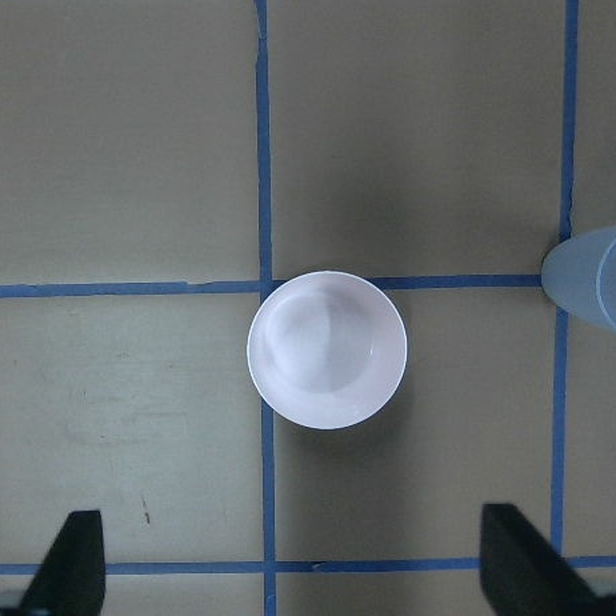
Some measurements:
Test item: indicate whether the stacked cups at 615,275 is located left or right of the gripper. Right!
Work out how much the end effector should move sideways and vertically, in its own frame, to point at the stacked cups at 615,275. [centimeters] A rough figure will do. Right 22 centimeters, up 5 centimeters.
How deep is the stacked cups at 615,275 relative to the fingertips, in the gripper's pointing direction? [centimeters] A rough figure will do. About 22 centimeters.
